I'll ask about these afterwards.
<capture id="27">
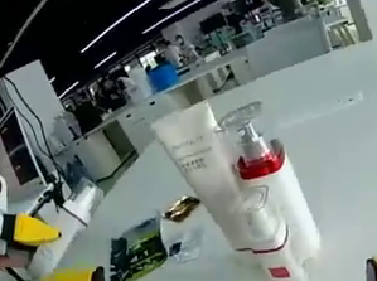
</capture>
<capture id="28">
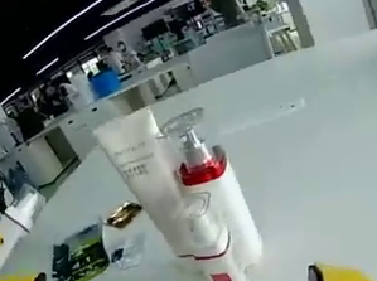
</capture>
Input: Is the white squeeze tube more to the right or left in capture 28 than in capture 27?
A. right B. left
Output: B. left
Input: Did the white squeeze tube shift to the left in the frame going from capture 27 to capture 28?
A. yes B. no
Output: A. yes
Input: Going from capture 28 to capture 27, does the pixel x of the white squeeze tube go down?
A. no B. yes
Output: A. no
